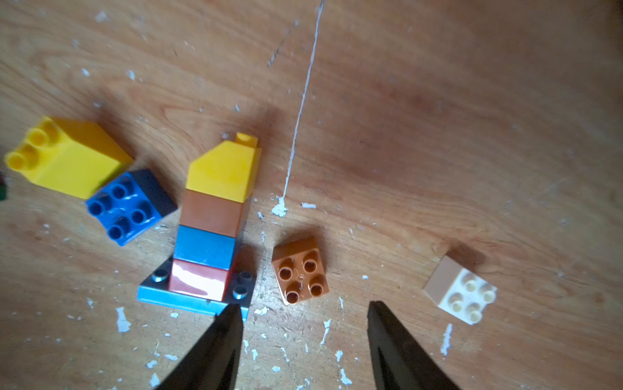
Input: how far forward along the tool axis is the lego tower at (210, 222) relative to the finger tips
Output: 4.0 cm
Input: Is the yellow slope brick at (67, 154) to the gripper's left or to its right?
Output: Left
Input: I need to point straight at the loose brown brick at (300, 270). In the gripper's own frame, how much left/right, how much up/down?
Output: Left 0.4 cm, down 2.1 cm
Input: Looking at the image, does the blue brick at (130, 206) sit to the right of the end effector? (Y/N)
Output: N
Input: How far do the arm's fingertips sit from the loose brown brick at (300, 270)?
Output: 4.9 cm
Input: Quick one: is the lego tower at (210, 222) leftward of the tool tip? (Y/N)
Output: Y
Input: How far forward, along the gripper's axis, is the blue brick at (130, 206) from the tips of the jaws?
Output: 5.0 cm
